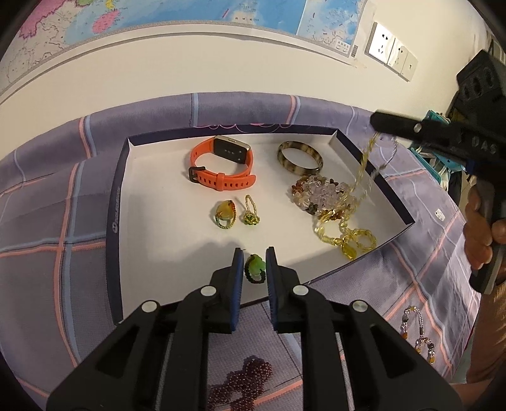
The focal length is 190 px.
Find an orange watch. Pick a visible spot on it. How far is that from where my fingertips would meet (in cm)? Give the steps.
Where the fingertips would meet: at (253, 254), depth ≈ 13.1 cm
Orange watch: at (237, 151), depth ≈ 20.5 cm
Ahead = object depth - fingertip depth = 20.5 - 13.1 = 7.4 cm
Right of the fingertips ≈ -1.7 cm
Down from the fingertips ≈ -9.1 cm
Total distance = sqrt(ahead^2 + right^2 + down^2) = sqrt(7.4^2 + (-1.7)^2 + (-9.1)^2) = 11.9 cm
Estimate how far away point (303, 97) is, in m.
0.31
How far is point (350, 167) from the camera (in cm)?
26.2
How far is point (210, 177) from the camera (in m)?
0.17
